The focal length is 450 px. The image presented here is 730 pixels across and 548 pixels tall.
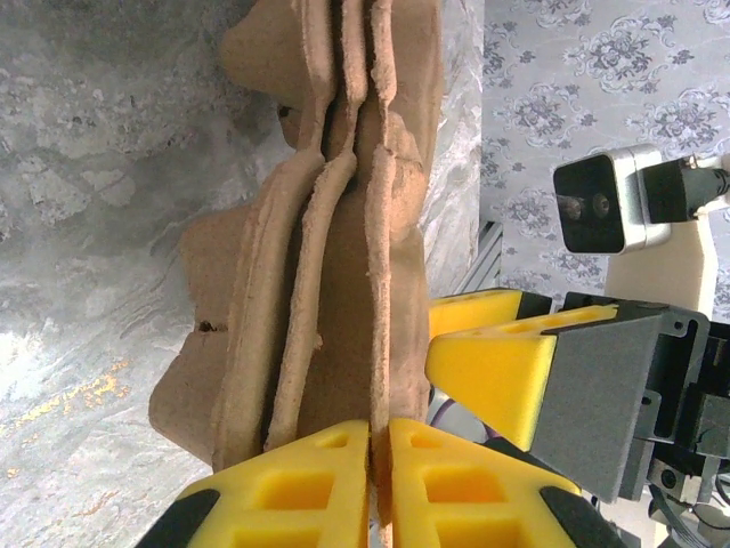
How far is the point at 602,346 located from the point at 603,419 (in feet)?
0.07

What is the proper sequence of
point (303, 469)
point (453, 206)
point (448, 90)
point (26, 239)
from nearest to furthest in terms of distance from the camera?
point (303, 469), point (26, 239), point (448, 90), point (453, 206)

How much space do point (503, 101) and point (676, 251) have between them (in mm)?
345

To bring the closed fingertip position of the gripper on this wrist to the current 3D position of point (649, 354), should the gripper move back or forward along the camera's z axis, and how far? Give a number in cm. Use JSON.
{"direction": "forward", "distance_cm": 4.0}

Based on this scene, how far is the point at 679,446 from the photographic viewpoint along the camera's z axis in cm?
15.3

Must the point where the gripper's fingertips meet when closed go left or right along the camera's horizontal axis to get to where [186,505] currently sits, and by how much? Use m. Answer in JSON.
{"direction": "left", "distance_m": 0.026}

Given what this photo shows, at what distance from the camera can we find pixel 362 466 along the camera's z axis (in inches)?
2.74

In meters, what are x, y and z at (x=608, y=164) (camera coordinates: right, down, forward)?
(0.097, -0.045, 0.181)

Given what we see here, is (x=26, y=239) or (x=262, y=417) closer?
(x=262, y=417)

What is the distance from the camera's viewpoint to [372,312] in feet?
0.28

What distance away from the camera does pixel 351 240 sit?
9.0 cm

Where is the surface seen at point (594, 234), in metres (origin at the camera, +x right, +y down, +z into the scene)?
(0.099, -0.018, 0.196)

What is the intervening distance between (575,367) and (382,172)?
87 mm

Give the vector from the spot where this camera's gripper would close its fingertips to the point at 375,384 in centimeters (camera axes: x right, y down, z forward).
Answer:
(0.0, -1.6, -1.4)

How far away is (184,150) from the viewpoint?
6.37 inches

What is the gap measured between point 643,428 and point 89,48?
20.6 cm

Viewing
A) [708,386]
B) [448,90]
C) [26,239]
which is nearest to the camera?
[26,239]

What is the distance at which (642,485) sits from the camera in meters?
0.14

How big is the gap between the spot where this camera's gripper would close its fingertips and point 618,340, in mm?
83

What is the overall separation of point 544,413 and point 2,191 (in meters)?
0.16

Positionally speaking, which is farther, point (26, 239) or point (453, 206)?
point (453, 206)

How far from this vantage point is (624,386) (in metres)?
0.13

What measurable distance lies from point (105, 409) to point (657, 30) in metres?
0.47

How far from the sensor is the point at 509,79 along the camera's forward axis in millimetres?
456

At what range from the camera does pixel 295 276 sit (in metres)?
0.09

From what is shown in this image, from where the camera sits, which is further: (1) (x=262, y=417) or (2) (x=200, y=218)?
(2) (x=200, y=218)

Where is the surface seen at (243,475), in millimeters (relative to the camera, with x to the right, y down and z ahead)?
(-19, 30, 67)
